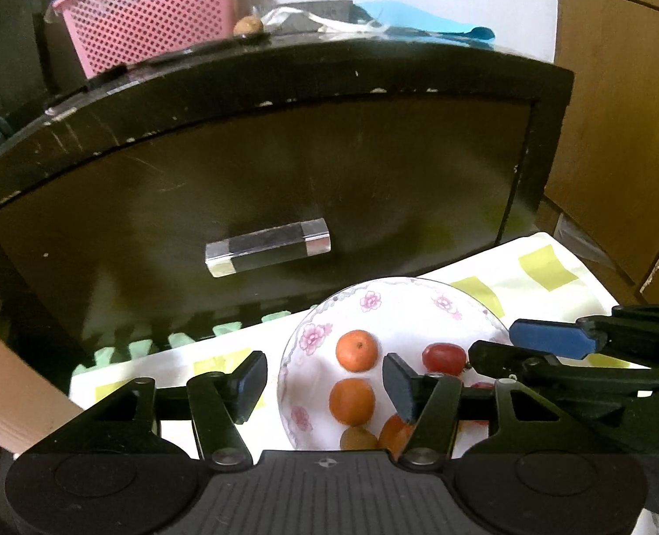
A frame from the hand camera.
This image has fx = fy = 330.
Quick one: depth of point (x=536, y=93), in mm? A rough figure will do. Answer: 202
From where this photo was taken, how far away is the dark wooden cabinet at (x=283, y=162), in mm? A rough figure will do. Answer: 208
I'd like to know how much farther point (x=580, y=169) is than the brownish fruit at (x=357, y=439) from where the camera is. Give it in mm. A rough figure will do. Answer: 419
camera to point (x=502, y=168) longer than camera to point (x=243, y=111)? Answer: Yes
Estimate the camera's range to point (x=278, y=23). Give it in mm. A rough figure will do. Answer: 252
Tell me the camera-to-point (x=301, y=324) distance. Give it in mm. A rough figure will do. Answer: 251
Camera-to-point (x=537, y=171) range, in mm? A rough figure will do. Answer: 262
